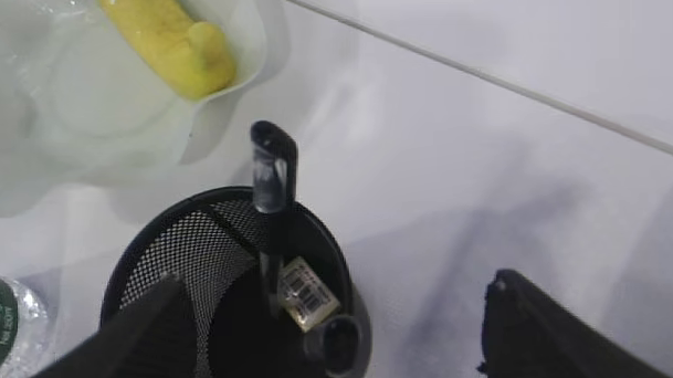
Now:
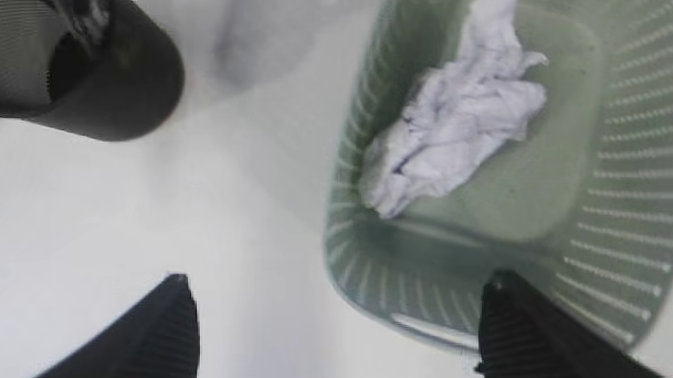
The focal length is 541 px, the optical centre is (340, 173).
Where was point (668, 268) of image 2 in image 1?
out of view
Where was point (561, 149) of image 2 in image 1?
out of view
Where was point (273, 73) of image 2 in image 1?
out of view
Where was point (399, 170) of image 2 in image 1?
out of view
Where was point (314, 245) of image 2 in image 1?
out of view
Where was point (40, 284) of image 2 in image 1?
out of view
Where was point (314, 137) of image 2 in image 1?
out of view
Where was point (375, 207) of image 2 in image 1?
out of view
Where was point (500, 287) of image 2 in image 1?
on the gripper
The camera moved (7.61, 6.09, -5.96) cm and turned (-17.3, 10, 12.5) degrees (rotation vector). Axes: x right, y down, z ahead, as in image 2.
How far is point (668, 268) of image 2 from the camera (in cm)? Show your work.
Same point in image 1: out of view, so can't triangulate
Estimated depth ≈ 23.6 cm
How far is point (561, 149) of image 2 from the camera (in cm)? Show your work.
Same point in image 1: out of view, so can't triangulate
Estimated depth ≈ 32.1 cm
